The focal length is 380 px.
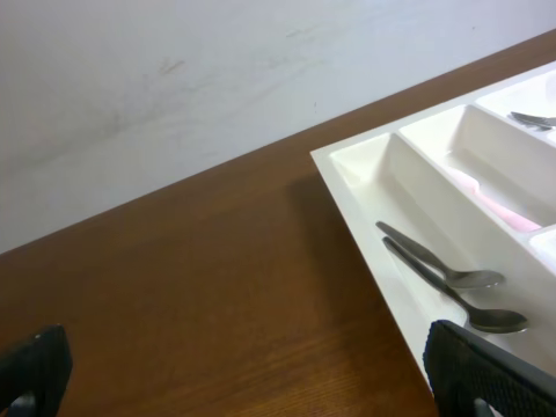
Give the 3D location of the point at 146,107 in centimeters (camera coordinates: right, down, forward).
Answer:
(-20.2, -15.5, 56.2)

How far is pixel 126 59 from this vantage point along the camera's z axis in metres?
0.524

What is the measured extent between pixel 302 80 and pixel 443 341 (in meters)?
0.547

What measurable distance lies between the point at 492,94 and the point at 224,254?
335 mm

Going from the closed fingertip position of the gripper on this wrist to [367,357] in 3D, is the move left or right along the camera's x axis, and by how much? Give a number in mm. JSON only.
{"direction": "right", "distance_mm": 71}

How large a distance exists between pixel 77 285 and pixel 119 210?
176mm

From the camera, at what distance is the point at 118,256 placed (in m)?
0.498

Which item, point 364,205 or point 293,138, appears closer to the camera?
point 364,205

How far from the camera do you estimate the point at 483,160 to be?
40.1cm

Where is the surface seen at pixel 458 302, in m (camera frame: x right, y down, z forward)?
(0.130, 0.069, 0.281)

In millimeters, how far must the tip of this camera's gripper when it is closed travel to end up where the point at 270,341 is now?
225

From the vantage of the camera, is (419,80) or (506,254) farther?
(419,80)

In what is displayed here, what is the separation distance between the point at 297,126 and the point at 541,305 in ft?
1.477

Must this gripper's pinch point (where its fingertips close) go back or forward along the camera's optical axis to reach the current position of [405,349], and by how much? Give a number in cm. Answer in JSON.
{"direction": "forward", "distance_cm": 17.2}

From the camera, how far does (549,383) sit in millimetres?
66

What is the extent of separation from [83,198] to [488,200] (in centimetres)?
58.2

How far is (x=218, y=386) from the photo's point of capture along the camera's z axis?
28.7 cm

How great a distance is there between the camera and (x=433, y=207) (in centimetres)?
35.4

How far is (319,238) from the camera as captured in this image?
39.2cm

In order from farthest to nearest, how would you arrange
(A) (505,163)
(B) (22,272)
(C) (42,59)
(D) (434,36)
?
(D) (434,36) > (B) (22,272) > (C) (42,59) > (A) (505,163)

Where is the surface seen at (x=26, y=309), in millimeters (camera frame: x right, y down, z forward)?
(-329, 132, 463)

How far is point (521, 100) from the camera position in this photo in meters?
0.414

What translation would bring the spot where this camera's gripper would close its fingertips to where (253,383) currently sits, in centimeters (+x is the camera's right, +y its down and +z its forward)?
(-1.1, 9.7, 18.5)

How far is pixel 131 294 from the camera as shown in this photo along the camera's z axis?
16.43 inches

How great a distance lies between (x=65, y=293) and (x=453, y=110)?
512 mm

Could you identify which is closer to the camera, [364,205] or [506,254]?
[506,254]

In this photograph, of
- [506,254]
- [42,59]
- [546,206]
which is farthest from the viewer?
[42,59]
